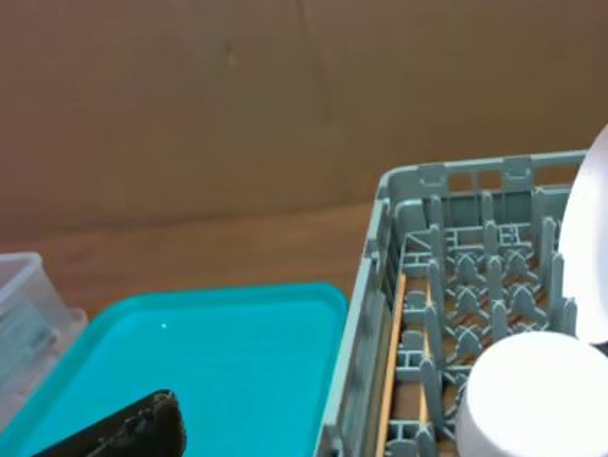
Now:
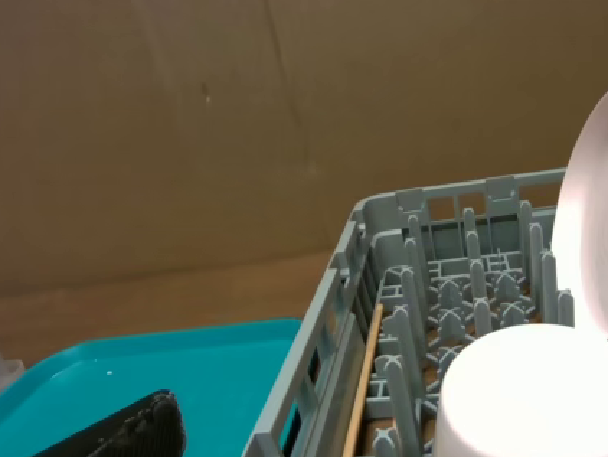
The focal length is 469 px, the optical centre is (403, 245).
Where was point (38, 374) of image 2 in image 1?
[101, 324]
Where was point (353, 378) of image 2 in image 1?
[384, 346]
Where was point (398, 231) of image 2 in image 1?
[418, 201]
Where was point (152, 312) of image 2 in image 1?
[189, 262]
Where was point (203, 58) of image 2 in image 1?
[227, 19]
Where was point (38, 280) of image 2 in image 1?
[74, 223]
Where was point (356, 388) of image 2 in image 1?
[387, 356]
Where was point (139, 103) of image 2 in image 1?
[163, 61]
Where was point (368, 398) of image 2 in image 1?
[397, 366]
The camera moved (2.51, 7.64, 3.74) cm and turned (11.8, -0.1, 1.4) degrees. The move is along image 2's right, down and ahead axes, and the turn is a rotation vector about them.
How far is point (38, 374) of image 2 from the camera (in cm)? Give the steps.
Same point in image 1: (101, 324)
Lens distortion: small
Corrected for the turn = (101, 324) rotated by (-11.8, 0.1, -1.4) degrees = (87, 436)
Disparity in y = 436 − 374 = 62 px
Pixels from centre = 436 − 245 = 191 px
Depth = (focal length × move down − pixels from centre × move ahead) / disparity = (469 × 7.64 − 191 × 3.74) / 62 = (3583.16 − 714.34) / 62 = 2868.82 / 62 = 46.3 cm
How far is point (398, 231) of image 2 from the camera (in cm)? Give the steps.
Same point in image 1: (418, 201)
Lens distortion: small
Corrected for the turn = (418, 201) rotated by (-11.8, 0.1, -1.4) degrees = (419, 298)
Disparity in y = 298 − 231 = 67 px
Pixels from centre = 298 − 245 = 53 px
Depth = (focal length × move down − pixels from centre × move ahead) / disparity = (469 × 7.64 − 53 × 3.74) / 67 = (3583.16 − 198.22) / 67 = 3384.94 / 67 = 50.5 cm
